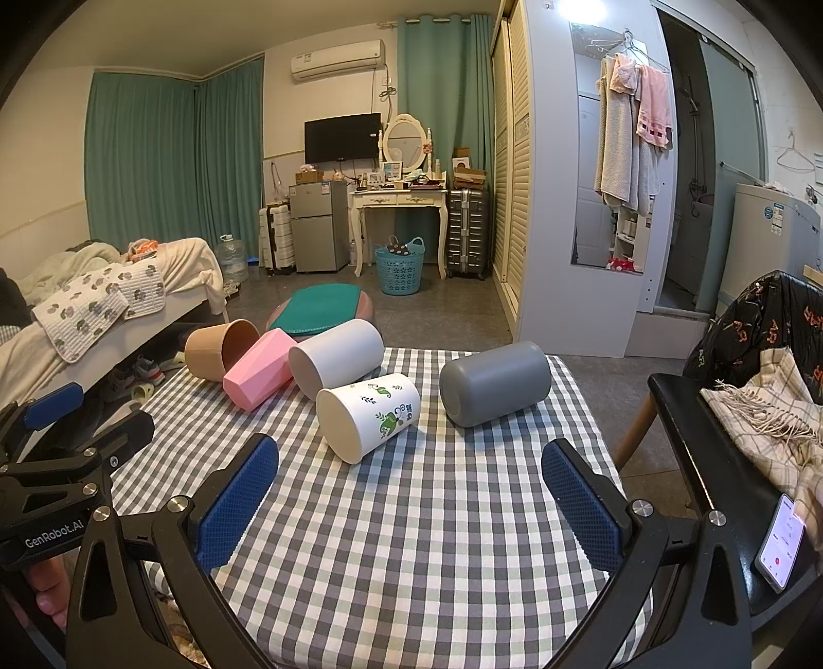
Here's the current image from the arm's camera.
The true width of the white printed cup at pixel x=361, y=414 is 2.3 in.
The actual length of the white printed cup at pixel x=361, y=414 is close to 3.8 in.
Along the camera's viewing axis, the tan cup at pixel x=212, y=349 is 13.1 in out.
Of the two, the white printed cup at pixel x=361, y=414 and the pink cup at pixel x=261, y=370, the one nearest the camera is the white printed cup.
